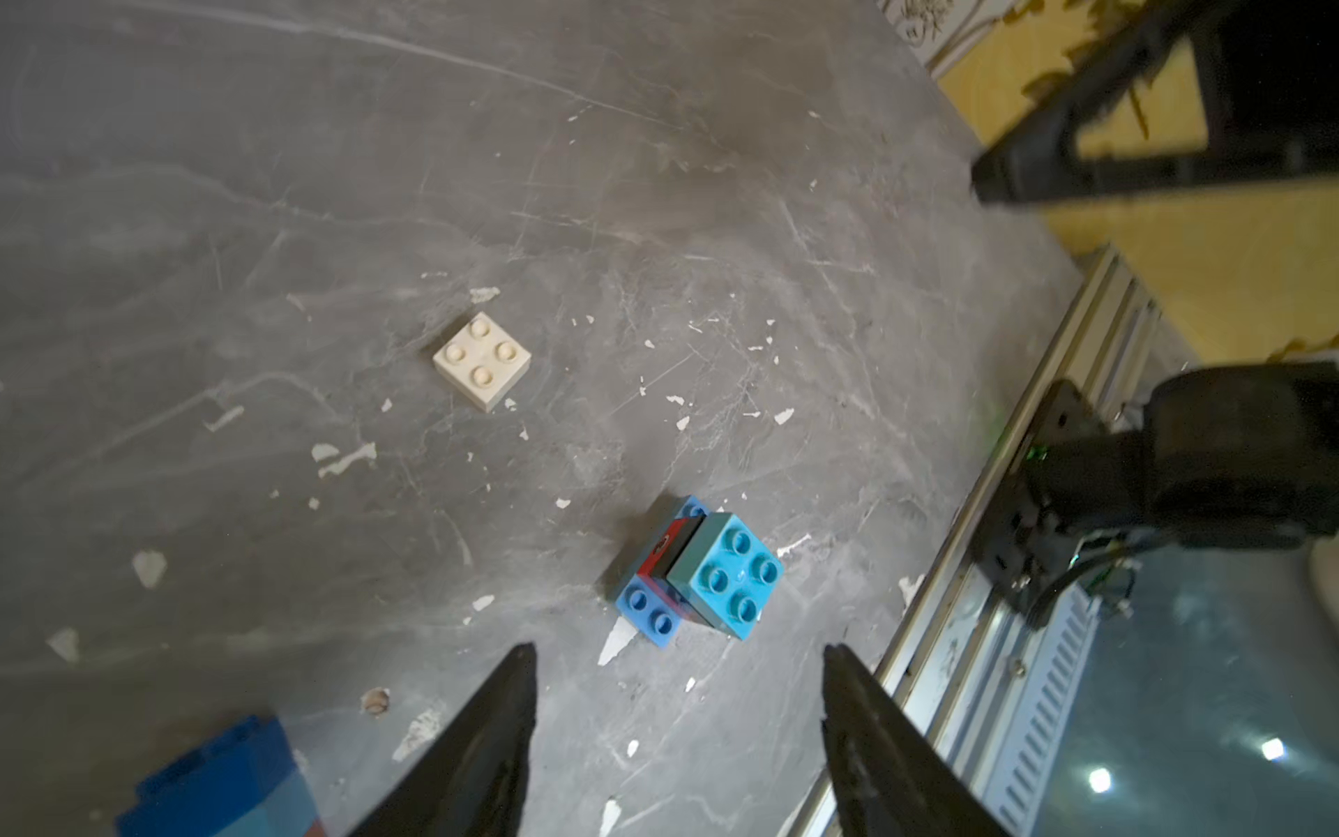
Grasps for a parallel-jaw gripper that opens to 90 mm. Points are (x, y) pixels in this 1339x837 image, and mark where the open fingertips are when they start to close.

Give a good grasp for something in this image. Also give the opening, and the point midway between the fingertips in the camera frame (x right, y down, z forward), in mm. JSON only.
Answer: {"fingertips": [[439, 330], [527, 405]], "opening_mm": 55, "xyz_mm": [-95, -18, 234]}

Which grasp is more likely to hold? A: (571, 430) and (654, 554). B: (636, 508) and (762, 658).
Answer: B

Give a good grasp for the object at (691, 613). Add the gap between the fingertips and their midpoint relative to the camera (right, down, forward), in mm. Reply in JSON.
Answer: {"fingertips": [[655, 656], [761, 513]], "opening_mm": 73, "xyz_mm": [17, 69, 198]}

